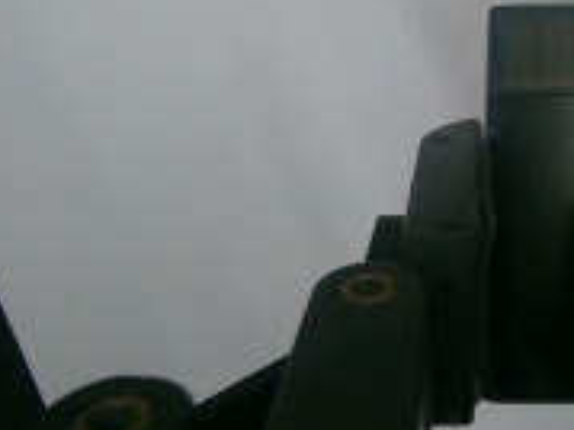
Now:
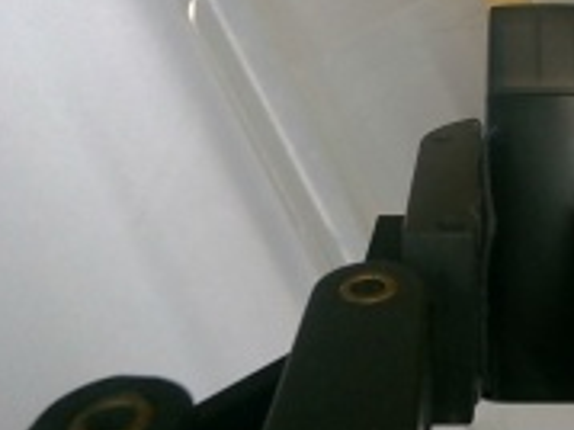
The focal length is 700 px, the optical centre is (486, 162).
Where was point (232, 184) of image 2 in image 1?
out of view
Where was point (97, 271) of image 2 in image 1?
out of view
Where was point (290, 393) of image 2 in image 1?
on the gripper
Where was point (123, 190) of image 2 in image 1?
out of view
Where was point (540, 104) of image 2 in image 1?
moved
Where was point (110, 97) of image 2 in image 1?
out of view
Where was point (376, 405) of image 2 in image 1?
on the gripper
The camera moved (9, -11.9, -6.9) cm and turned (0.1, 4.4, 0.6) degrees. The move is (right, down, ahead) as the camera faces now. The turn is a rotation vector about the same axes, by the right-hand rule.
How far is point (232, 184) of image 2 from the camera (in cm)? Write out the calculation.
Same point in image 1: out of view, so can't triangulate
Depth by eye: about 31.0 cm
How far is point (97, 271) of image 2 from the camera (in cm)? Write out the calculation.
Same point in image 1: out of view, so can't triangulate
Depth by eye: about 29.9 cm
